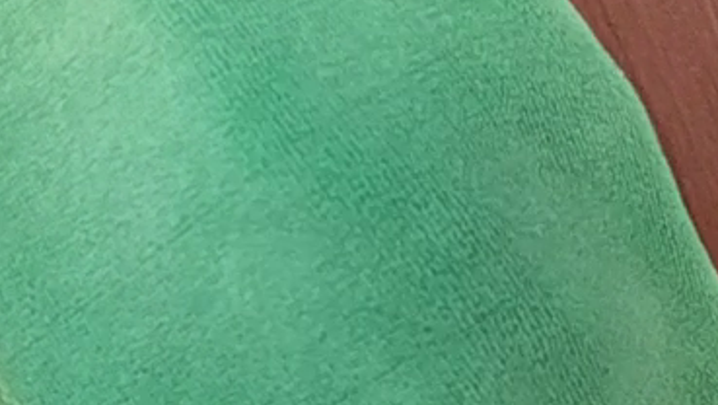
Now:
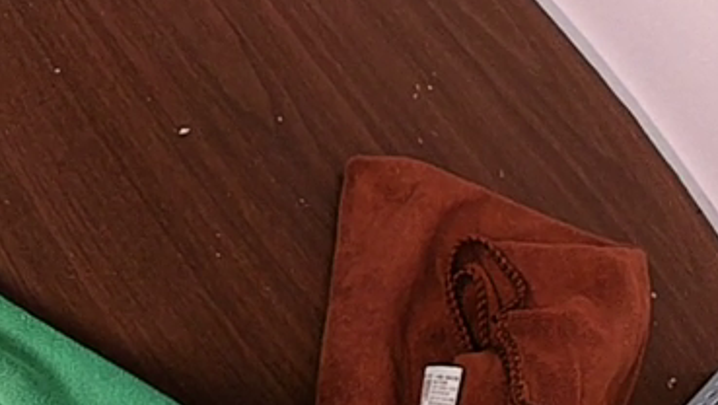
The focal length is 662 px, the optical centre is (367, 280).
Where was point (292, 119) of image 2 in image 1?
out of view
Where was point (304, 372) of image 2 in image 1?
out of view
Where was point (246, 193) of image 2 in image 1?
out of view
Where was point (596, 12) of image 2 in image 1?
out of view
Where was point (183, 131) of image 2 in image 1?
out of view
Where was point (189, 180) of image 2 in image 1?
out of view
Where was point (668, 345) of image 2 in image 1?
out of view
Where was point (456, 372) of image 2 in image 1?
out of view
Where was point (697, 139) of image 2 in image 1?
out of view
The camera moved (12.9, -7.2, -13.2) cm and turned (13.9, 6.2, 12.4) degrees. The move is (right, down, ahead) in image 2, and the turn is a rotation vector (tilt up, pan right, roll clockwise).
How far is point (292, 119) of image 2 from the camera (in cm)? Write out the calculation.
Match in image 1: out of view, so can't triangulate
Estimated depth ≈ 35.6 cm
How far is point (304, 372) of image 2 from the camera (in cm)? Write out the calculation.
Match in image 1: out of view, so can't triangulate
Estimated depth ≈ 31.7 cm
